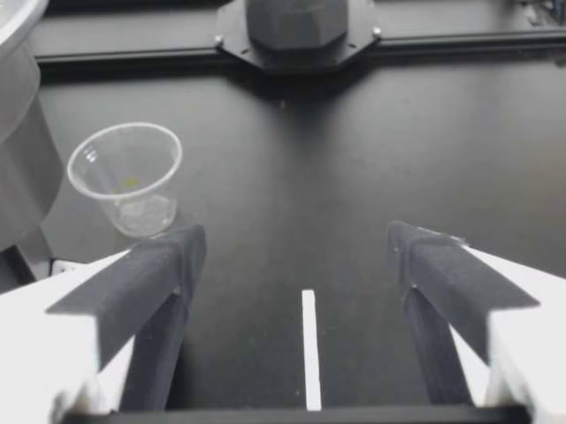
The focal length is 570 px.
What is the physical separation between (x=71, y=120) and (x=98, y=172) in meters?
0.147

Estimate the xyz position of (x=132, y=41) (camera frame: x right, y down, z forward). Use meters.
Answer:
(-0.208, -0.208, 0.696)

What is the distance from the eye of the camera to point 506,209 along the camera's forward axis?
498mm

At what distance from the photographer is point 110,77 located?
0.649 meters

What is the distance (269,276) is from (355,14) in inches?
15.08

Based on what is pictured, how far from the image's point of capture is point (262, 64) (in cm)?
62.1

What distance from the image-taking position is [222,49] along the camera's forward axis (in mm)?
640

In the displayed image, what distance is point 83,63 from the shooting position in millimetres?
656

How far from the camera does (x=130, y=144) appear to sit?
1.646ft

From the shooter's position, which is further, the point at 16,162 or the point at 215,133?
the point at 215,133

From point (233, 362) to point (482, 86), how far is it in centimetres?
40.7

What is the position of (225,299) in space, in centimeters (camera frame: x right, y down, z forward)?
(-5.9, 7.2, 44.4)

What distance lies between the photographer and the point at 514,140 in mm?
557

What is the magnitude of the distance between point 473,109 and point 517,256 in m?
0.191

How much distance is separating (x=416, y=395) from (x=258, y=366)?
0.113 m

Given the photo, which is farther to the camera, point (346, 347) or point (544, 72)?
point (544, 72)

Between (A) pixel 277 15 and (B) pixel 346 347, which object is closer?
(B) pixel 346 347

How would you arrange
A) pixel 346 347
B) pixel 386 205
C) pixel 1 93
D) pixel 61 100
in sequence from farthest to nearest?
pixel 61 100, pixel 386 205, pixel 346 347, pixel 1 93

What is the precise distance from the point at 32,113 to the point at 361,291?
0.935ft

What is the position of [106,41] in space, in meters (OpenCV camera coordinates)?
(-0.240, -0.208, 0.698)

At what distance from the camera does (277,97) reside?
61.3 cm

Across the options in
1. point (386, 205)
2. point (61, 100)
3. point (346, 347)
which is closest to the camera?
point (346, 347)

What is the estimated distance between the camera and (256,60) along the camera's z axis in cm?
62.4
